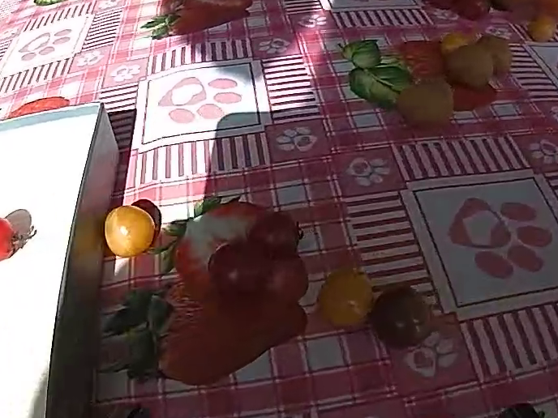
1. Looking at the picture, what's the actual width of the small dark brown fruit located at <398, 317>?
approx. 0.022 meters
2. How far into the scene is the white tray, counting from the camera?
approx. 0.226 meters
3. Camera-to-small dark brown fruit located at <398, 317> range?
approx. 0.170 meters
